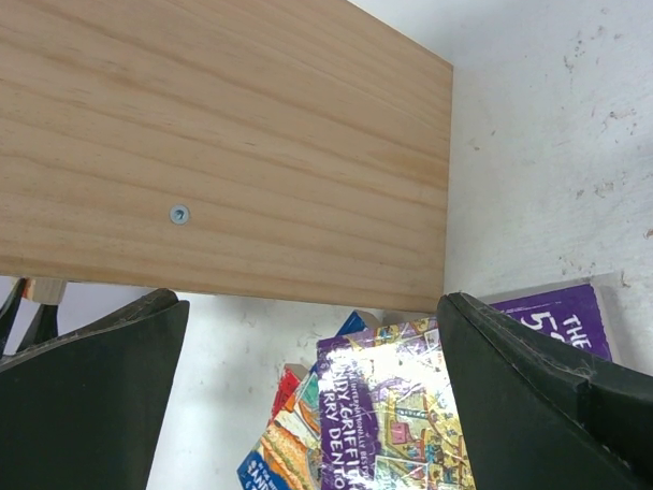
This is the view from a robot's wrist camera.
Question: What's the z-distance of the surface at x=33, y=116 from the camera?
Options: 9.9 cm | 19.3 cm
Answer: 19.3 cm

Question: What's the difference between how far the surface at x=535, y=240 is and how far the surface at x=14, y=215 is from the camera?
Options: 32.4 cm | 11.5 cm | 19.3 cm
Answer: 11.5 cm

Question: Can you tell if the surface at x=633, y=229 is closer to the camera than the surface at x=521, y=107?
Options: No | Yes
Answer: Yes

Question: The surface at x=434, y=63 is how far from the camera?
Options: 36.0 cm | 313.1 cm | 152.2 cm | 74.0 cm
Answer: 36.0 cm

